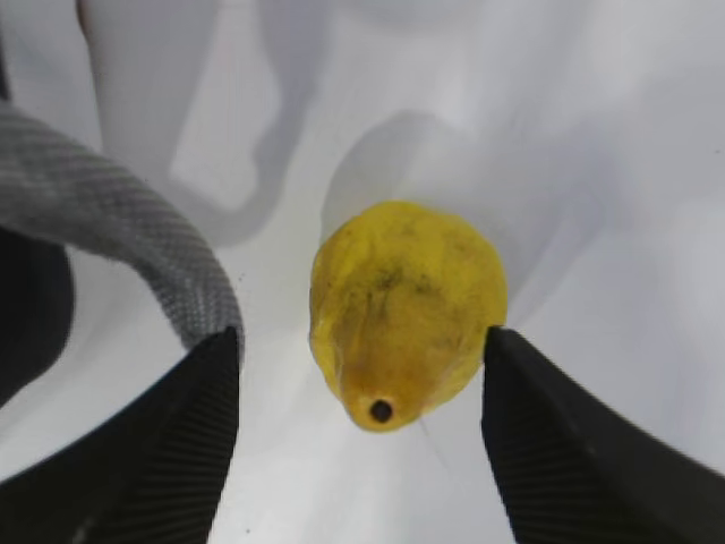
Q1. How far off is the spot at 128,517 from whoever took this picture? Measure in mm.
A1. 66 mm

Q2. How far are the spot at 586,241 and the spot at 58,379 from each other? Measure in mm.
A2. 242 mm

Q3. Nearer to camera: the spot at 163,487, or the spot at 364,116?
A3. The spot at 163,487

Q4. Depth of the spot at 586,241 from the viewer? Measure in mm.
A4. 258 mm

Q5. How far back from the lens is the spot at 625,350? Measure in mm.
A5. 262 mm

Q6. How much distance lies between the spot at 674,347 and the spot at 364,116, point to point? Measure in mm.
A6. 181 mm

